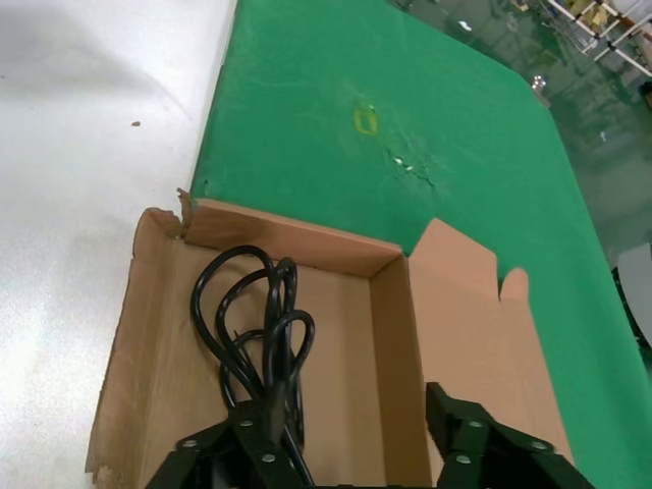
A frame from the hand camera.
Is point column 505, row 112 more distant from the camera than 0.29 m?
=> Yes.
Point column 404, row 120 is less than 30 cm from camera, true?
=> No.
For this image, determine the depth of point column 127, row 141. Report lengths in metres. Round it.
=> 0.34 m.
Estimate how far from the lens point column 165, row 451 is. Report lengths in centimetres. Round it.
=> 25 cm.
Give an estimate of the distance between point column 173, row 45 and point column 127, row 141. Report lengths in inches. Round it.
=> 5 in.
